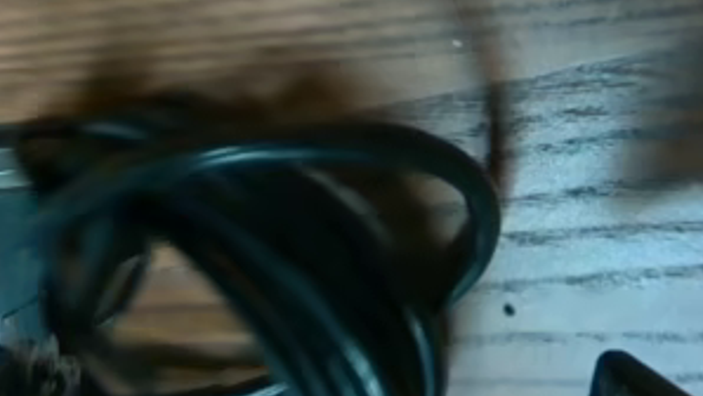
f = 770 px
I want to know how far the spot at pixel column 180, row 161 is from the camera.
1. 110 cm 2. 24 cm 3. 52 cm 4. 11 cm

4

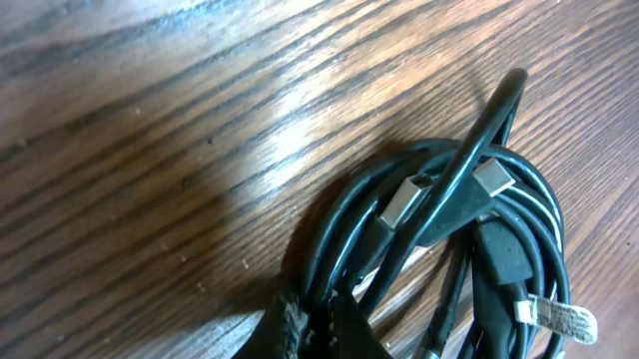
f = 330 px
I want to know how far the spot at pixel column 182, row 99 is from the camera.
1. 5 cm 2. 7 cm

2

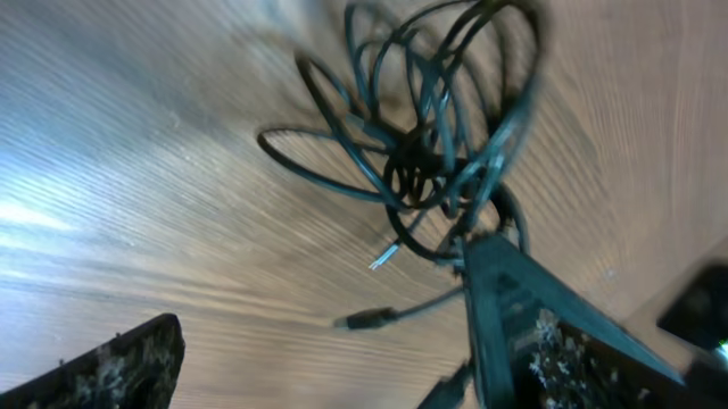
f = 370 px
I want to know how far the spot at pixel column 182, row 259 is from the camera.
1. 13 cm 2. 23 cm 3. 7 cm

2

